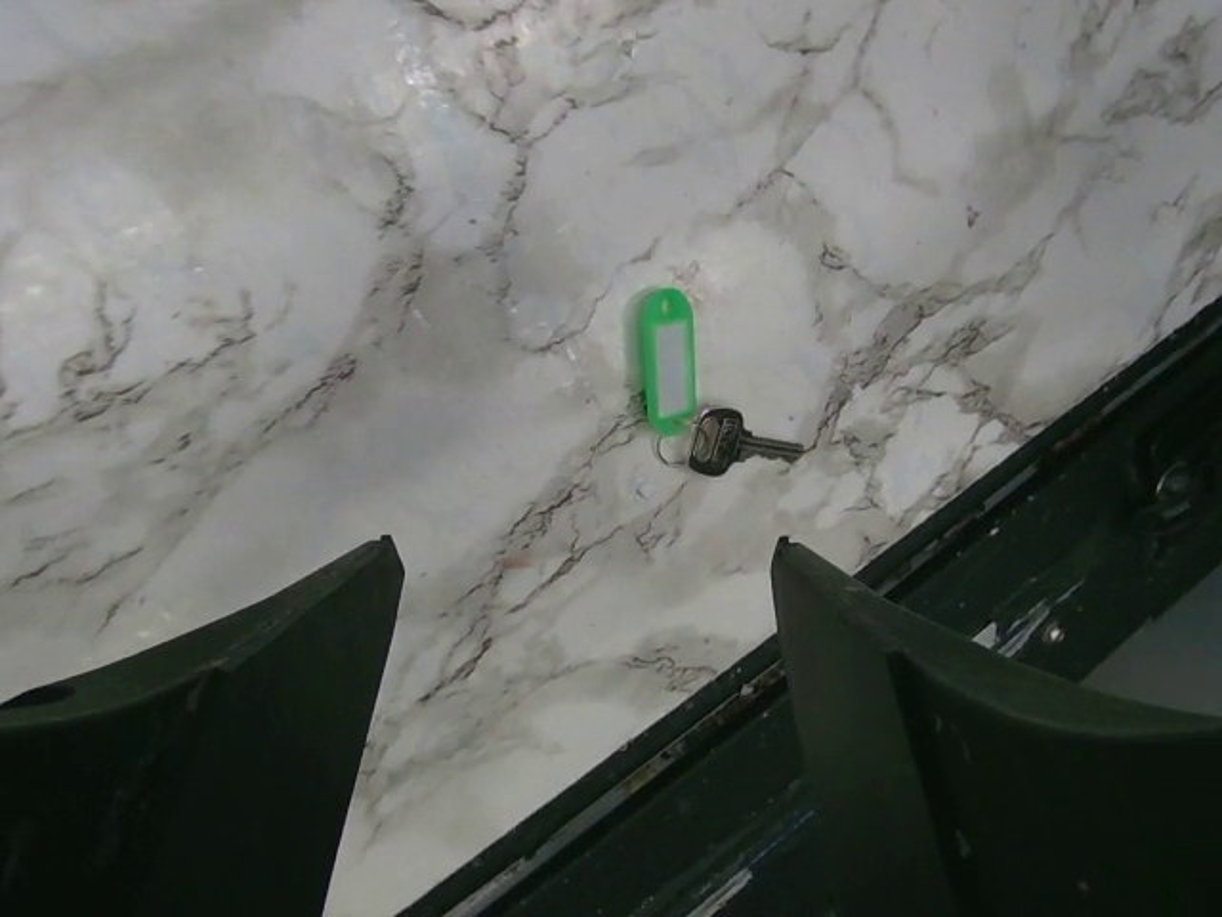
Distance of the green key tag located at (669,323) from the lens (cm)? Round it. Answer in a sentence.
The green key tag located at (669,323) is at a depth of 24 centimetres.
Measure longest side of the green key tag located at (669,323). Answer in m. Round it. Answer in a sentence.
The longest measurement of the green key tag located at (669,323) is around 0.05 metres.
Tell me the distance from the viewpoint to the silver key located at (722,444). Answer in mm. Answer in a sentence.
The silver key located at (722,444) sits 263 millimetres from the camera.
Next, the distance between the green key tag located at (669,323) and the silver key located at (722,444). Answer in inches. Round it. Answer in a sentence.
The green key tag located at (669,323) and the silver key located at (722,444) sit about 2 inches from each other.
